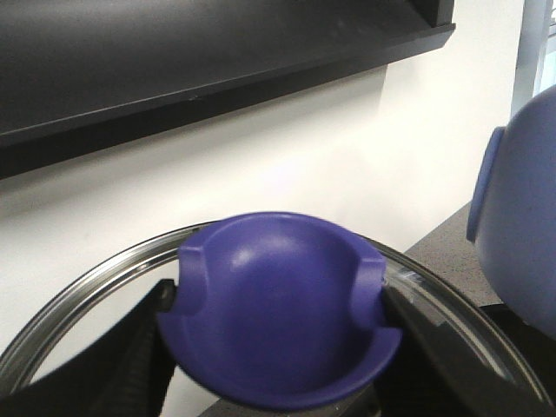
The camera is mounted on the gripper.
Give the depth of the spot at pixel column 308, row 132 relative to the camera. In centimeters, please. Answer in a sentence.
The spot at pixel column 308, row 132 has a depth from the camera of 44.2 cm.
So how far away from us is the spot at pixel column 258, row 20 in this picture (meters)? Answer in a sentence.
The camera sees the spot at pixel column 258, row 20 at a depth of 0.312 m.
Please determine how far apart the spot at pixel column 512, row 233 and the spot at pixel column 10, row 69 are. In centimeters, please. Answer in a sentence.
From the spot at pixel column 512, row 233 to the spot at pixel column 10, row 69 it is 25.8 cm.
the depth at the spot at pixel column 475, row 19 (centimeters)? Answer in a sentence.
From the viewpoint of this photo, the spot at pixel column 475, row 19 is 62.1 cm away.
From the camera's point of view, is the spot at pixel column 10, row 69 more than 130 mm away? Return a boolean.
True
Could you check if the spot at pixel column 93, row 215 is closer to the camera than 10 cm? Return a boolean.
False
